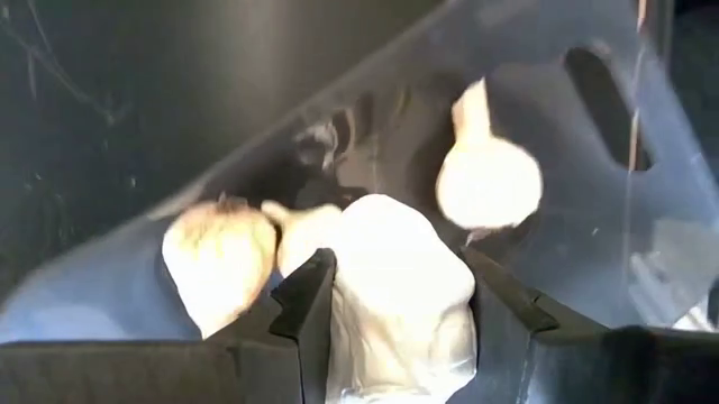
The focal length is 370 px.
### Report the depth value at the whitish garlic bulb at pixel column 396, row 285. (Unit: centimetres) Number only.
8.7

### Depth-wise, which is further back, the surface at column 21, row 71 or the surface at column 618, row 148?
surface at column 618, row 148

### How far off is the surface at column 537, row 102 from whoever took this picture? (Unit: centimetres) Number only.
19.8

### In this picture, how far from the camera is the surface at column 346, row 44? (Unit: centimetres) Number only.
17.3

